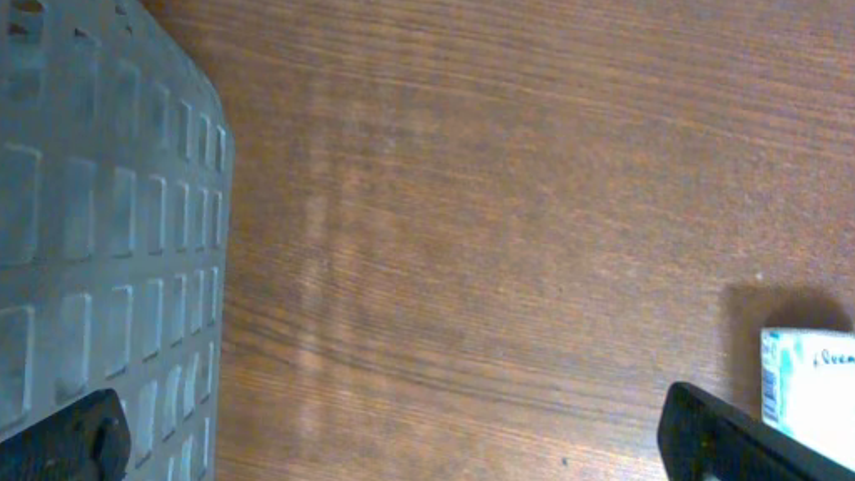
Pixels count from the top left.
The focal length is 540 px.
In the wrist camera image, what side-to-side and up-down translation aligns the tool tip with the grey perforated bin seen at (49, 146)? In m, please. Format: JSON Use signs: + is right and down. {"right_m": -0.090, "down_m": -0.029}
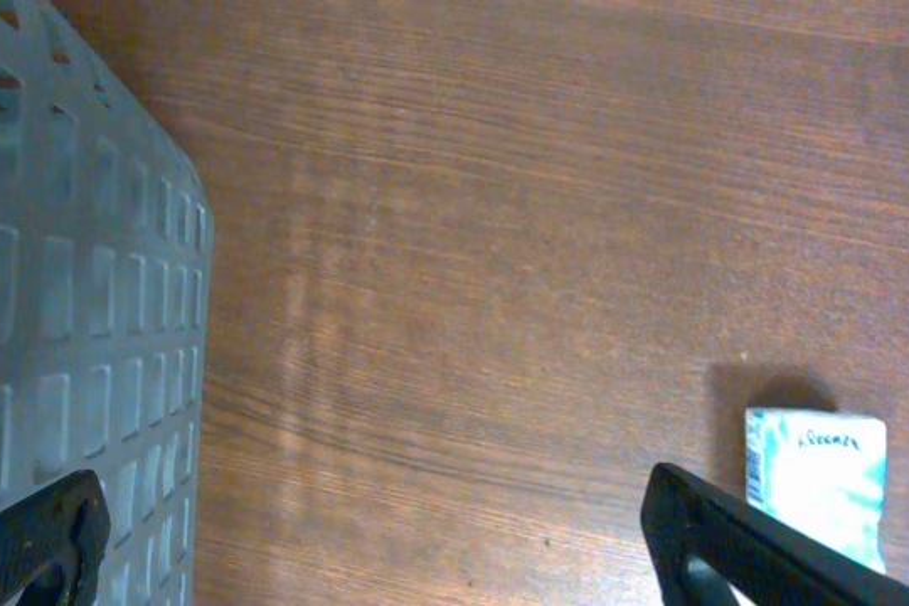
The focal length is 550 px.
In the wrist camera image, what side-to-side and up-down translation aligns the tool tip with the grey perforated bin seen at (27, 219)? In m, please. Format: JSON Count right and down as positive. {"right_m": -0.084, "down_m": -0.033}
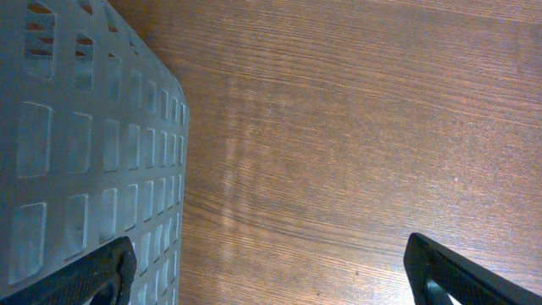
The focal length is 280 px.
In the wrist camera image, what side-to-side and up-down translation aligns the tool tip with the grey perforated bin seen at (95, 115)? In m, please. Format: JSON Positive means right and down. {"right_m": -0.085, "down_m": -0.031}
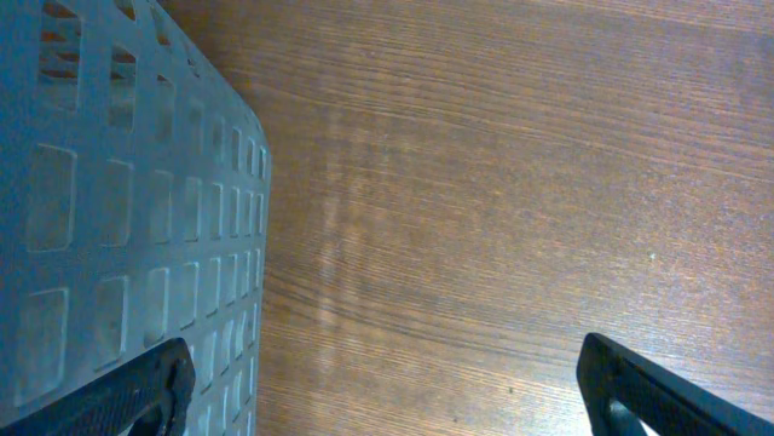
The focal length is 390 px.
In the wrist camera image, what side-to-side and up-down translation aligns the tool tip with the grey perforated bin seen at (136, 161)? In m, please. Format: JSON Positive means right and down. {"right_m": -0.084, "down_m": -0.032}
